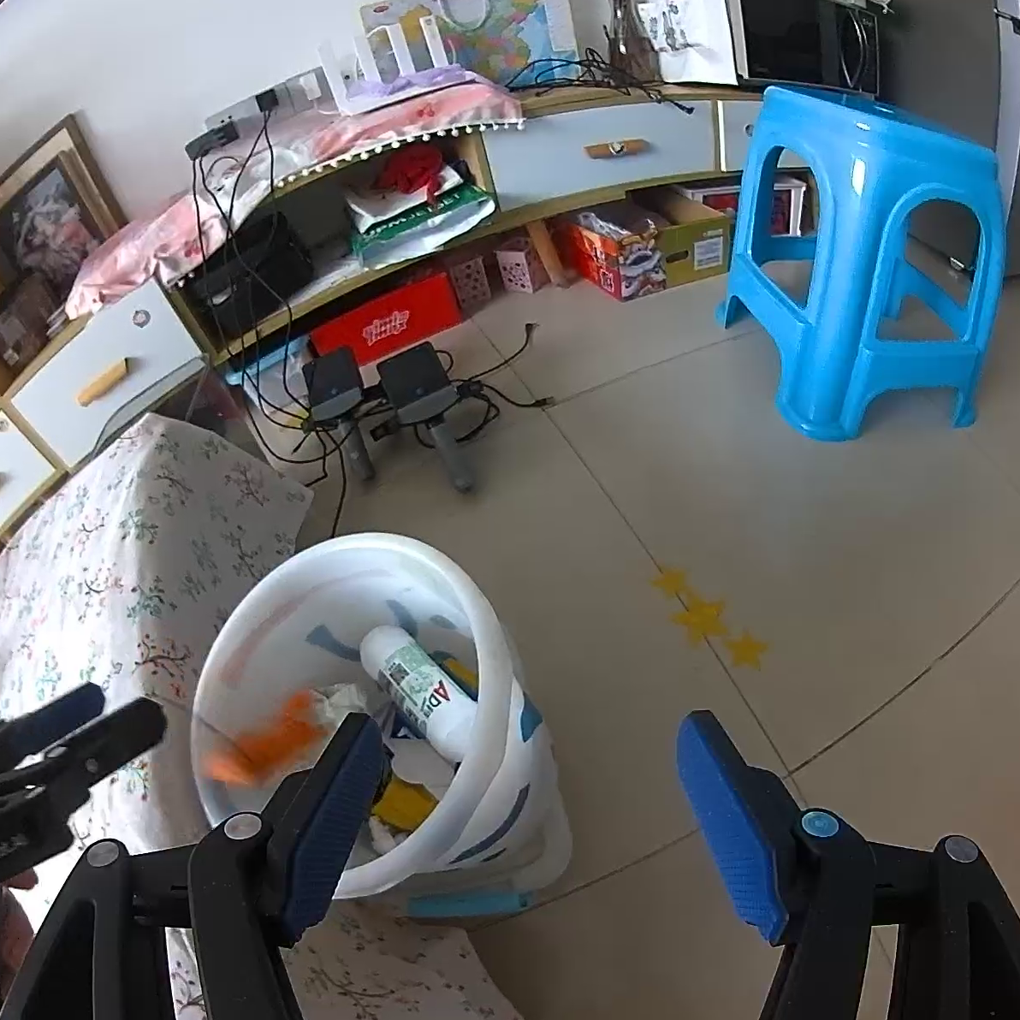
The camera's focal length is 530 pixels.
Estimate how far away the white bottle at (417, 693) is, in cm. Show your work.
Actual size ~ 3.5 cm
Edge pixels: (401, 710), (442, 669)
Size in pixels = sqrt((442 - 401)**2 + (710 - 669)**2) = 58 px
Depth = focal length * actual size / size in pixels = 530 * 3.5 / 58 = 32.0 cm
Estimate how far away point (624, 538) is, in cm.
61.7
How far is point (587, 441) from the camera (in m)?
0.708
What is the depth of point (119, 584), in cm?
29.7
